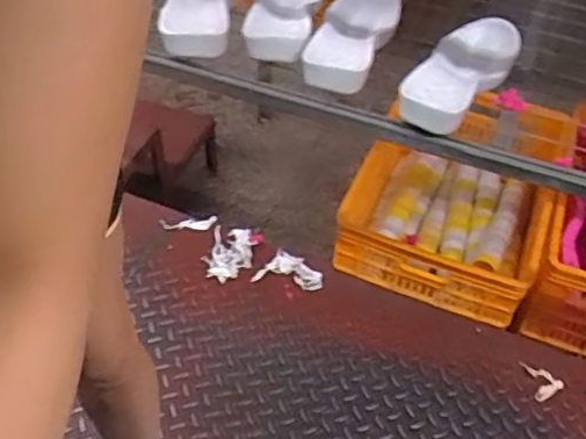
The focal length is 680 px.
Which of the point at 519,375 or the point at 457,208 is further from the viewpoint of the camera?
the point at 457,208

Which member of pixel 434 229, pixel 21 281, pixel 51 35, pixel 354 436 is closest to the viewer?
pixel 51 35

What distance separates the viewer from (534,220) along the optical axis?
1.553 metres

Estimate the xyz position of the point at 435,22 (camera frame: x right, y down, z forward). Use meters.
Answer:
(0.282, -0.388, 1.339)

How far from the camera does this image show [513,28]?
1138 millimetres

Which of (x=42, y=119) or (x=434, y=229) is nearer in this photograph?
(x=42, y=119)

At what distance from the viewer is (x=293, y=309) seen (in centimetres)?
123.9

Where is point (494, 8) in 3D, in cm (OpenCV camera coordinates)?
(36.9, -38.4, 123.6)

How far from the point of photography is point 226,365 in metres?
1.168

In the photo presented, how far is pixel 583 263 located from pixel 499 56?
649 mm

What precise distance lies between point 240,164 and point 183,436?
3.586ft

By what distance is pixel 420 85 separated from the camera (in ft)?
3.573

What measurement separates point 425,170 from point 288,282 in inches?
27.21

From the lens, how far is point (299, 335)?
1.206 meters

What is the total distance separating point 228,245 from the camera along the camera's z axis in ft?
4.294

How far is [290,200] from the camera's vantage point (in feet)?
6.437

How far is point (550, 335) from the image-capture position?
1.591 meters

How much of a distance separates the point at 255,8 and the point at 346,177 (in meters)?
0.884

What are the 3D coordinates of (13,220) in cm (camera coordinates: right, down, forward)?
(-10.0, 0.0, 24.5)

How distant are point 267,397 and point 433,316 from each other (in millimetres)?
366

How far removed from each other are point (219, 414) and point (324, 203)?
0.921 metres

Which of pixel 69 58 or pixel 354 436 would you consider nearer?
pixel 69 58

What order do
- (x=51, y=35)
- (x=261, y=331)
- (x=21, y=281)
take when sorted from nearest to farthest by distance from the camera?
(x=51, y=35) < (x=21, y=281) < (x=261, y=331)
